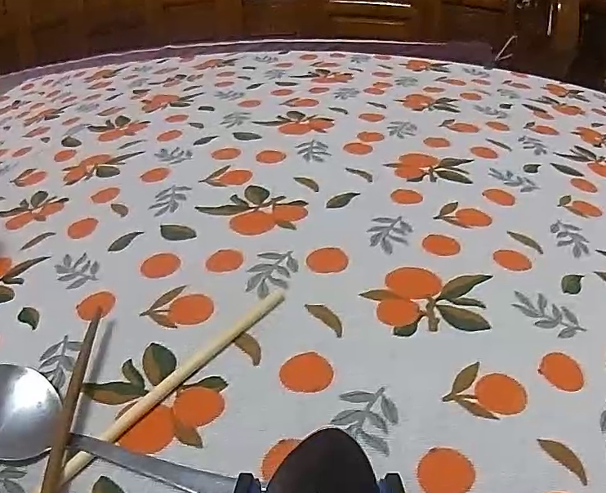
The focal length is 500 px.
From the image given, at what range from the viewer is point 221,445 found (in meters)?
0.170

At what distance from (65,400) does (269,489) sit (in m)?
0.119

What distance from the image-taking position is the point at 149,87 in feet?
1.778

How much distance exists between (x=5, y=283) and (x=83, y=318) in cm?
7.6

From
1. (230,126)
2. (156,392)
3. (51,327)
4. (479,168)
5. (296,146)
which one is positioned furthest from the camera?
(230,126)

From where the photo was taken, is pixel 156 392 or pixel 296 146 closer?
pixel 156 392

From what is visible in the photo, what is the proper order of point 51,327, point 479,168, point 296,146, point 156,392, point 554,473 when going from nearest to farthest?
1. point 554,473
2. point 156,392
3. point 51,327
4. point 479,168
5. point 296,146

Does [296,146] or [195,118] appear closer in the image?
[296,146]

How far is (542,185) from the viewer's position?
0.324 meters

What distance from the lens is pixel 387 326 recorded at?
0.711 feet

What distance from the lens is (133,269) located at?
0.854 ft

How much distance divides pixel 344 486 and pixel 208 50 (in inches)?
46.18

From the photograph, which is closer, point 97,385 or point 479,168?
point 97,385

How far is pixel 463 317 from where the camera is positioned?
21.9 cm

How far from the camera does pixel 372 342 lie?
0.209 m

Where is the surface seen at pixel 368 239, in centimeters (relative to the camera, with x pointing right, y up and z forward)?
(3.5, 0.4, 26.9)

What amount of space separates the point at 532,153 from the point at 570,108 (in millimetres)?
167

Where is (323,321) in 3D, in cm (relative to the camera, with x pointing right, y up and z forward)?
(0.9, -3.3, 22.1)

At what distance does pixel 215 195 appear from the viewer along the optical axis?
317 mm

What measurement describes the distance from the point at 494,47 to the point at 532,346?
1098 millimetres

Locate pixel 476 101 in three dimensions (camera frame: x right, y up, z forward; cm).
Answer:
(16.5, 14.8, 46.1)

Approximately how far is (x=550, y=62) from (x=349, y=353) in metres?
0.600

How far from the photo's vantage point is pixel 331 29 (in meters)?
1.175
